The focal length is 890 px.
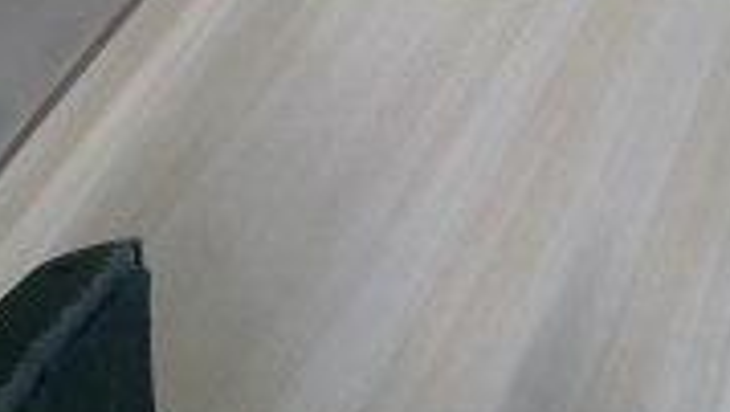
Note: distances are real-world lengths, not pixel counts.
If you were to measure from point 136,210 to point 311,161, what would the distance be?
35 millimetres

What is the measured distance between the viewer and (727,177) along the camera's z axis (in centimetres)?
17.8

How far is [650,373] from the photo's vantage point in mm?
155

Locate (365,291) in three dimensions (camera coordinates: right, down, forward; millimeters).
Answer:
(0, 16, 162)

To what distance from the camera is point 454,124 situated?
18.3 centimetres

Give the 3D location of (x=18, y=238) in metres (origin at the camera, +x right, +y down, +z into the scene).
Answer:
(-0.064, 0.006, 0.165)

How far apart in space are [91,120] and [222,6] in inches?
1.58

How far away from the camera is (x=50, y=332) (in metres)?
0.07

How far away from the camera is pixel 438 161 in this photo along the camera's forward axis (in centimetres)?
17.8

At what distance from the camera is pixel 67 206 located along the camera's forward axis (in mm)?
169

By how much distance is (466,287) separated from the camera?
0.16m

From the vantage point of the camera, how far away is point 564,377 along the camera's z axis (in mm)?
154

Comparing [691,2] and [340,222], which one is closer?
[340,222]

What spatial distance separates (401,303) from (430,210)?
21mm

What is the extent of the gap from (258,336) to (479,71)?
76mm

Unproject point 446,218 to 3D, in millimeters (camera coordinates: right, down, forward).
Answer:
(16, 2, 171)

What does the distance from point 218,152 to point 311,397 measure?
0.179 ft

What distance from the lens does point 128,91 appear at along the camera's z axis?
7.27 inches
